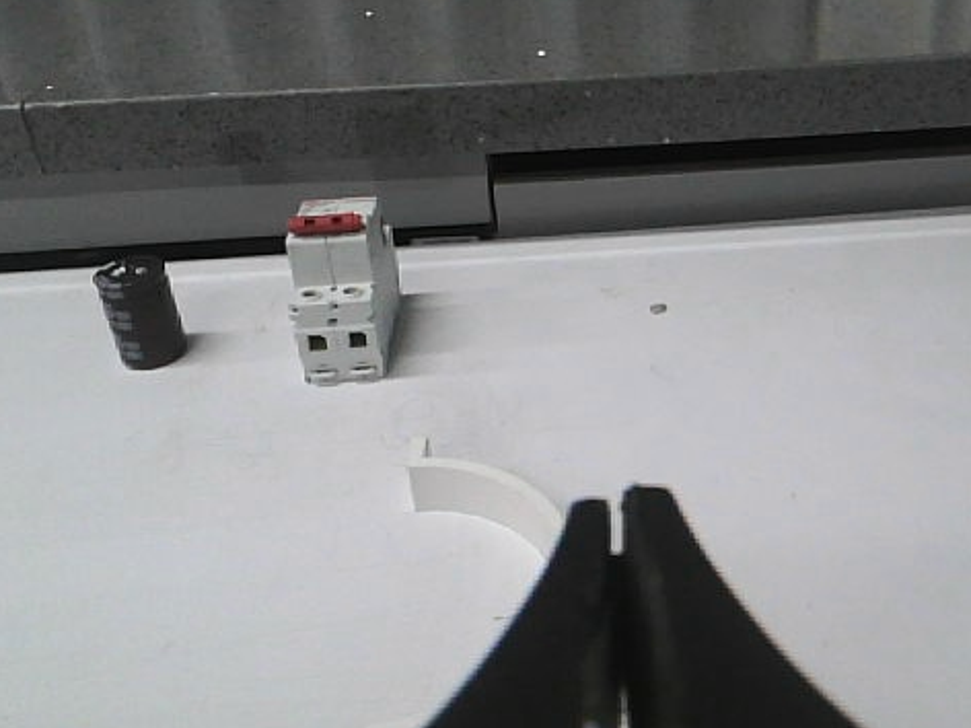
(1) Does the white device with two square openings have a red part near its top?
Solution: Yes, there is a red part near its top.
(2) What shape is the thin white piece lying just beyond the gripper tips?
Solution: A curved arc
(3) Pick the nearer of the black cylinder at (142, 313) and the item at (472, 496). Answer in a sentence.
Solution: Of the black cylinder at (142, 313) and the item at (472, 496), the camera is closer to the item at (472, 496).
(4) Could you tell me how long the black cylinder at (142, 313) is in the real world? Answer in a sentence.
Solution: The longest measurement of the black cylinder at (142, 313) is around 5.5 centimeters.
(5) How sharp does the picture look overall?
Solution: Somewhat soft and grainy
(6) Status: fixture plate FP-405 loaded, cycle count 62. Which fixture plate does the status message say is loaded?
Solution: The loaded fixture plate is FP-405.
